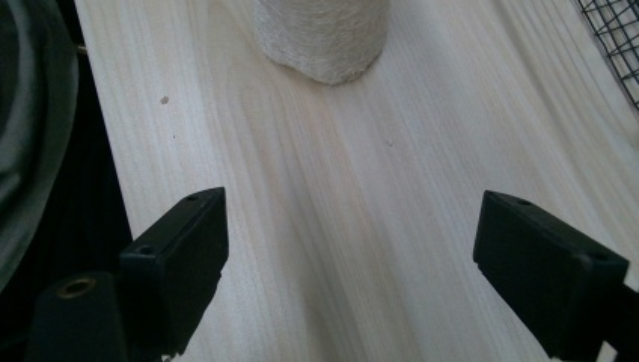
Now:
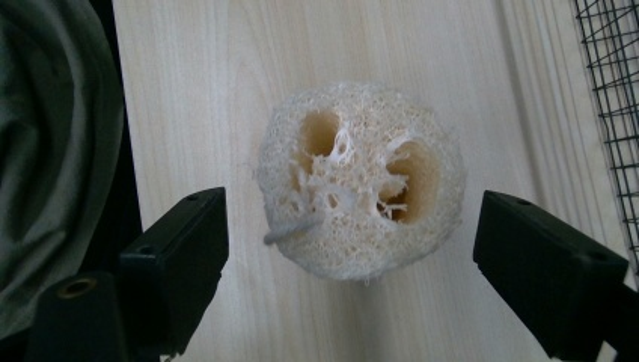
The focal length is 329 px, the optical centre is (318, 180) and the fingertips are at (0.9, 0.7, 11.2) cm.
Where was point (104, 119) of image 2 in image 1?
[57, 70]
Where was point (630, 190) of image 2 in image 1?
out of view
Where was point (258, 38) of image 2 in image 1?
out of view
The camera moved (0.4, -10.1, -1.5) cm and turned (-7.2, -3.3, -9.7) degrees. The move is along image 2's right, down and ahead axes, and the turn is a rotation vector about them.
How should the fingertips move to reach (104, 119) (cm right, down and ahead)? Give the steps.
In image 1: (57, 70)
Lens distortion: small
Without the rotation = (57, 70) rotated by (7.2, 3.3, 9.7) degrees = (98, -15)
Parallax in y = -15 - 119 = -134 px
Pixels from centre = -15 - 180 = -195 px
Depth = (focal length * move down - pixels from centre * move ahead) / parallax = (329 * (-10.1) - (-195) * (-1.5)) / (-134) = (-3322.9 - 292.5) / (-134) = -3615.4 / (-134) = 27.0 cm
Right of the camera ≈ -17.8 cm
Down from the camera ≈ -5.0 cm
From the fingertips = (right, down, depth) - fingertips = (-17.8, -5.0, 27.0) - (0.9, 0.7, 11.2) = (-18.7, -5.7, 15.8) cm
Between the fingers? no
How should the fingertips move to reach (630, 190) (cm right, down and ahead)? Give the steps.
In image 1: out of view, so can't triangulate
Estimated depth ≈ 16.4 cm
Right of the camera = (x - centre x) * depth / focal length = (630 - 318) * 16.4 / 329 = 15.6 cm
Down from the camera = (y - centre y) * depth / focal length = (190 - 180) * 16.4 / 329 = 0.5 cm
From the fingertips = (right, down, depth) - fingertips = (15.6, 0.5, 16.4) - (0.9, 0.7, 11.2) = (14.7, -0.2, 5.2) cm
Between the fingers? no
